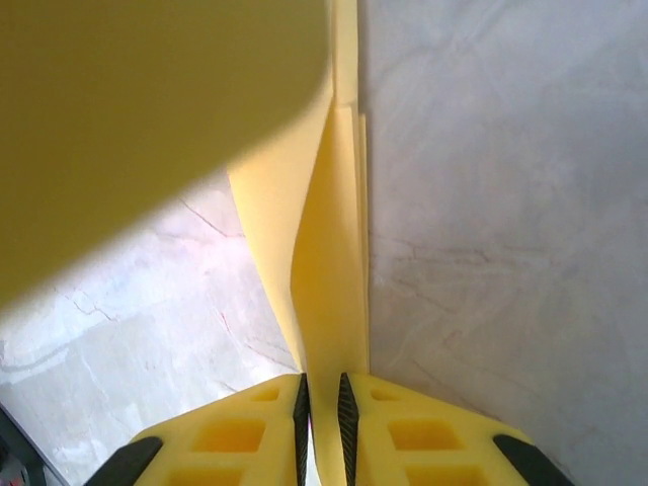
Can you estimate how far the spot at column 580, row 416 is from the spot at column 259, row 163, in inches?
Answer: 3.1
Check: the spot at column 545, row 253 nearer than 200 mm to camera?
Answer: Yes.
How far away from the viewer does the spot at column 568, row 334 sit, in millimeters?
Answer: 63
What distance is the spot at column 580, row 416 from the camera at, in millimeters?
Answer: 65
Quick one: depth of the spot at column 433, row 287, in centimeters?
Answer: 7.5
